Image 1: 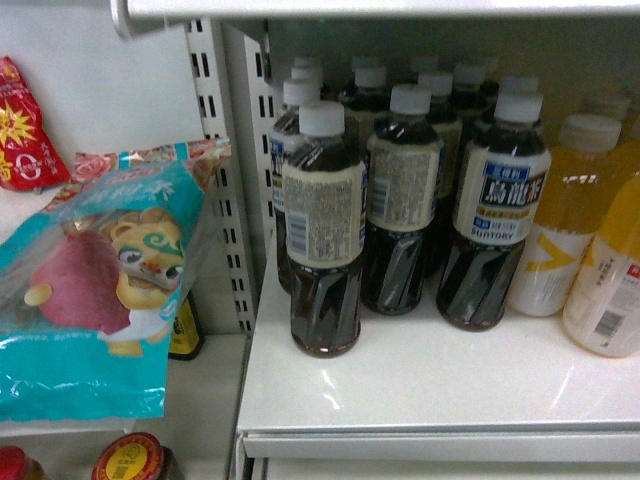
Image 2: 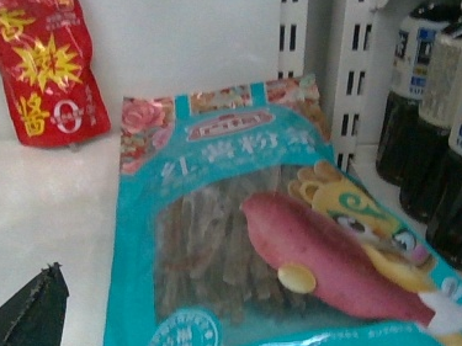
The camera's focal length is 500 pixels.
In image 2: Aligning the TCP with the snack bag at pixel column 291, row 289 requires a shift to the right.
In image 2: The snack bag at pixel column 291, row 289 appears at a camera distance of 261 millimeters.
